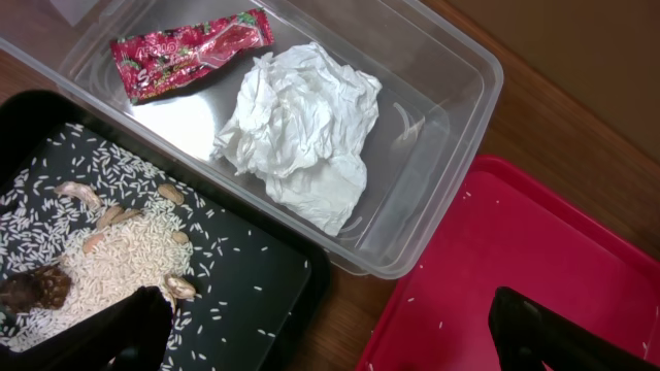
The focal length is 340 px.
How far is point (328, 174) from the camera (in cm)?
29.8
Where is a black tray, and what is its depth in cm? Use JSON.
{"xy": [278, 308], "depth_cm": 28.6}
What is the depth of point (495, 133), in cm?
36.1
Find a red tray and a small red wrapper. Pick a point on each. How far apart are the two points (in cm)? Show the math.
Red tray: pixel (514, 240), depth: about 34.1 cm
Small red wrapper: pixel (163, 58), depth: about 28.8 cm
Gap in the image plane: about 37.2 cm
Depth gap = 34.1 - 28.8 = 5.3 cm
Distance = sqrt(gap in the image plane^2 + depth gap^2) = sqrt(37.2^2 + 5.3^2) = 37.6 cm
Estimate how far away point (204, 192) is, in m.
0.287
